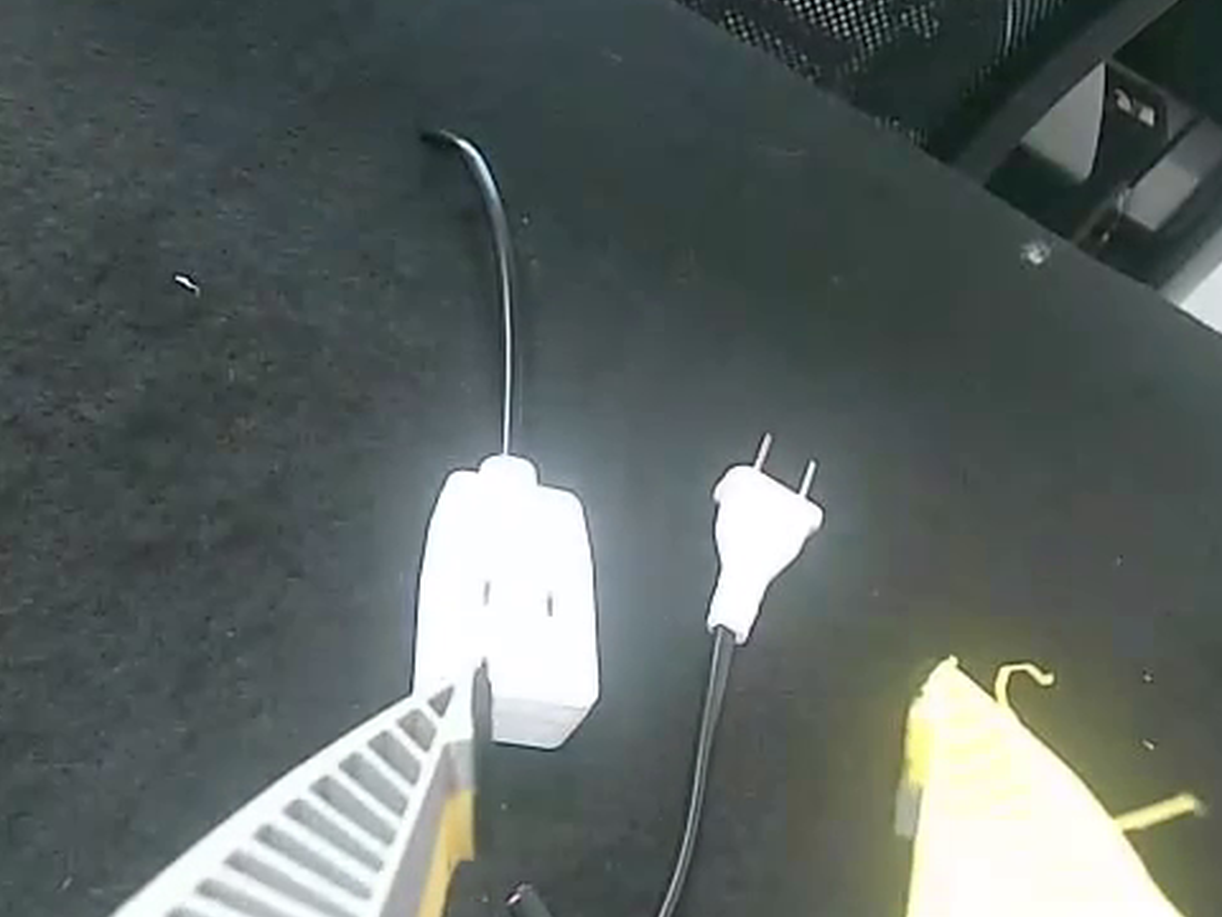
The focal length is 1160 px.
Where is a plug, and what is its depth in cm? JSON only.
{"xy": [767, 520], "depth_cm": 26.1}
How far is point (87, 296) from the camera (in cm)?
24.1
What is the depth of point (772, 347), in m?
0.312
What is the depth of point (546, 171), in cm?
32.5
